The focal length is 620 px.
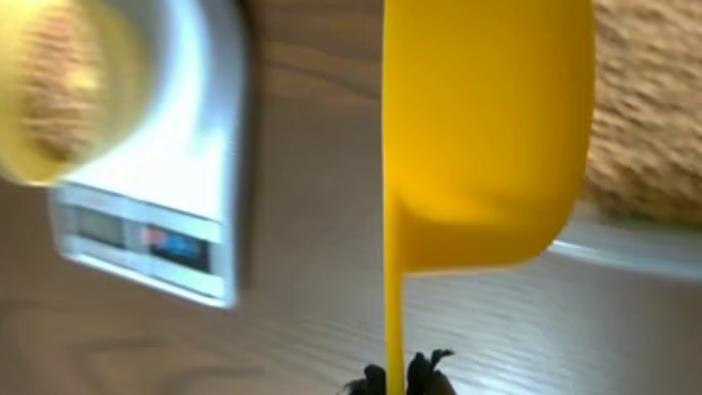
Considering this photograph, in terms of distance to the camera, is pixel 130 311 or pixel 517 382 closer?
pixel 517 382

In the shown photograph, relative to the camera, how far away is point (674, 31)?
0.228 m

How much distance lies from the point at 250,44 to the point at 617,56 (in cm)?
21.9

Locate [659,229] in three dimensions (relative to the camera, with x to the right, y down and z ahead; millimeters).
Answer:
(120, 13, 234)

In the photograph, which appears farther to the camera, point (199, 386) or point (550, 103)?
point (199, 386)

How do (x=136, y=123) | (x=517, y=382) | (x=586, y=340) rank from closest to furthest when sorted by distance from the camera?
(x=586, y=340) < (x=517, y=382) < (x=136, y=123)

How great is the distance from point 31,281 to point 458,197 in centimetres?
51.8

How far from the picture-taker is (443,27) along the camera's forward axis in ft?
0.269

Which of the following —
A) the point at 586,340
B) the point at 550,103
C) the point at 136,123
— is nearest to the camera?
the point at 550,103

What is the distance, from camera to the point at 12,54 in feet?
1.246

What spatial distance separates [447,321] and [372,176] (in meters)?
0.091

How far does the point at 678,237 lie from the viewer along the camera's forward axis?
8.95 inches

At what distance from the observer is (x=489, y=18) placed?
83mm

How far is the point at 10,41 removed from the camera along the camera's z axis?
14.79 inches

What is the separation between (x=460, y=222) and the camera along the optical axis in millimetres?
86

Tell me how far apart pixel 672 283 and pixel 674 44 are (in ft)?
0.380

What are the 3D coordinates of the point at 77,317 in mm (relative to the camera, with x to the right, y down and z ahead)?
(-215, 95, 497)

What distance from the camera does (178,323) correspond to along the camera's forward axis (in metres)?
0.444

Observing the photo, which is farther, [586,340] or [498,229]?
[586,340]

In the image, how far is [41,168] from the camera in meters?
0.376

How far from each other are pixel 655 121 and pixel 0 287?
1.729 ft

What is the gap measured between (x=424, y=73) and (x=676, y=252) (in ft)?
0.587

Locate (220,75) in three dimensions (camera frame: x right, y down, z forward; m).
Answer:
(-0.074, -0.070, 0.358)
